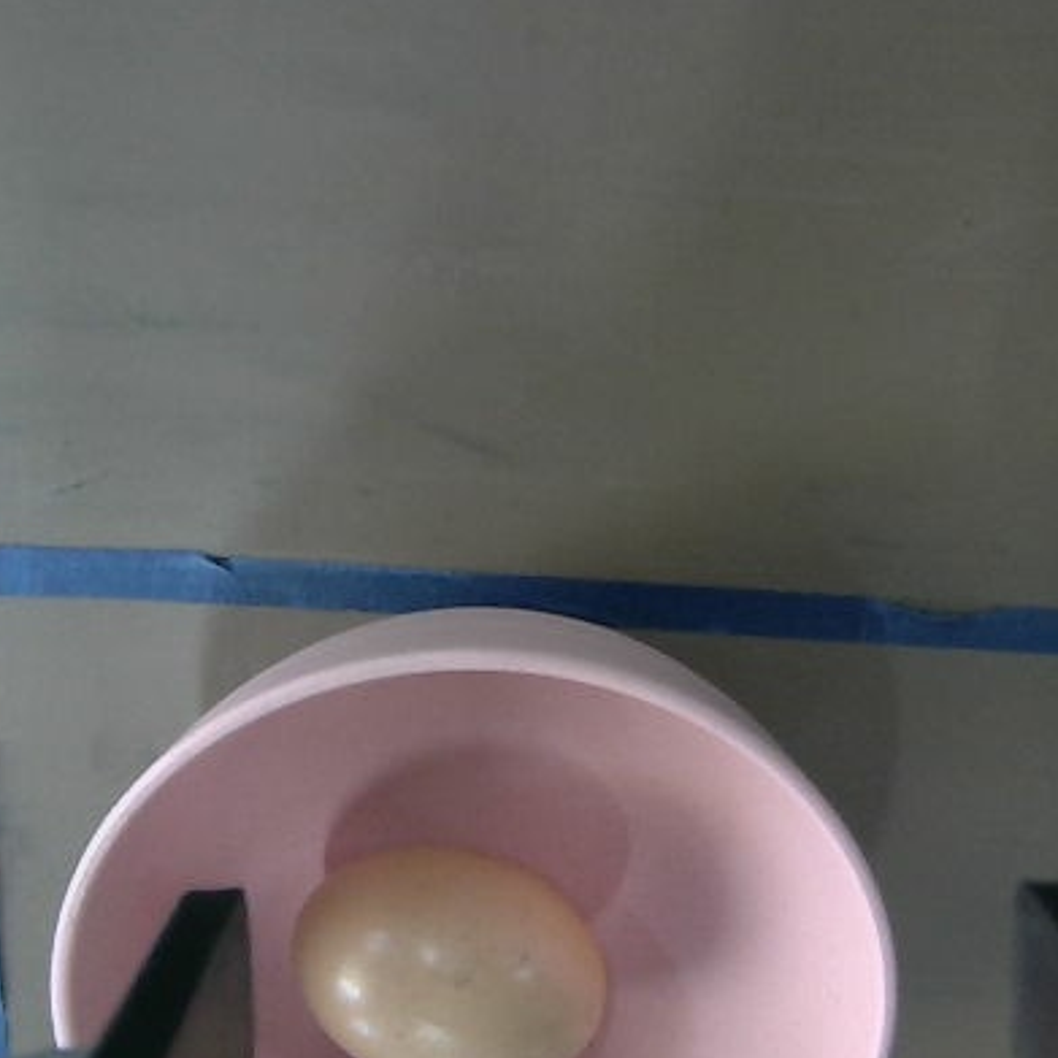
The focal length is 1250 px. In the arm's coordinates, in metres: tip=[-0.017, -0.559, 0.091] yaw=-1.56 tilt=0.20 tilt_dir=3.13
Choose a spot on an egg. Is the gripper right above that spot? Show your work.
Egg: pixel (450, 970)
Spot straight below the gripper: (597, 675)
Gap right in the picture ≈ -0.027 m
Gap up in the picture ≈ -0.050 m
Picture right, in the arm's axes = (cos(yaw), sin(yaw)) = (cos(-1.56), sin(-1.56)) = (0.011, -1.000)
Picture up, in the arm's axes = (-sin(yaw), cos(yaw)) = (1.000, 0.011)
Move = gap right × picture right + gap up × picture up = -0.027 × (0.011, -1.000) + (-0.050) × (1.000, 0.011) = (-0.050, 0.026) m
Target = tip + move = (-0.017, -0.559) + (-0.050, 0.026) = (-0.067, -0.533) m
Distance to move = √((-0.050)² + 0.026²) = 0.056 m
Lined up (within 0.02 m)? 0.056 ≥ 0.02, so no
